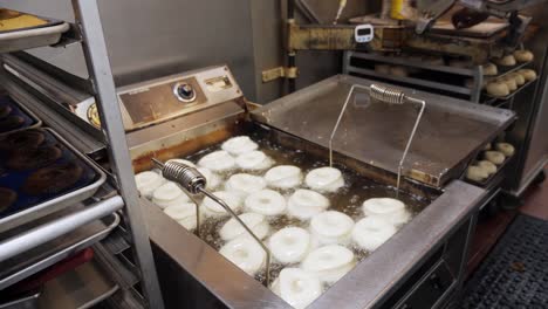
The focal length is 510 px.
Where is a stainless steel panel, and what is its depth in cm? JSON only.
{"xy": [390, 126], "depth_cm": 135.6}
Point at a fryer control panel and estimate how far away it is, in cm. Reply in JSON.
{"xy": [176, 96], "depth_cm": 137.1}
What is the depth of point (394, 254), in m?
0.909
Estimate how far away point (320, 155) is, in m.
1.303
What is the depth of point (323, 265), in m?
0.967
